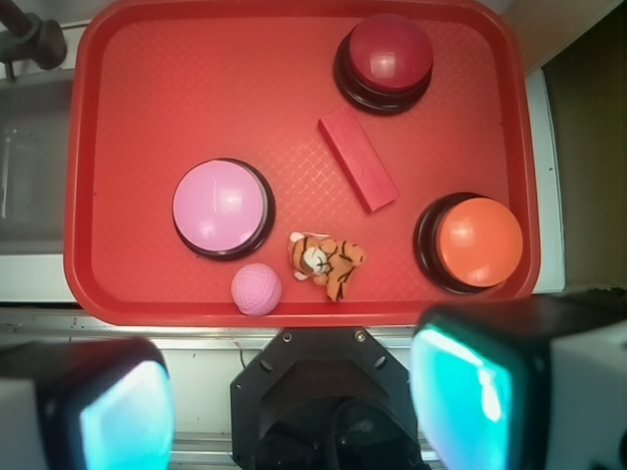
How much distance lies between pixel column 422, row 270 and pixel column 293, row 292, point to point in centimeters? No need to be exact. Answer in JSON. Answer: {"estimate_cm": 11}
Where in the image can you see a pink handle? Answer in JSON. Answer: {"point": null}
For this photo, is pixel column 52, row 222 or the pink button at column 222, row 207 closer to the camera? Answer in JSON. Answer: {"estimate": "pink button at column 222, row 207"}
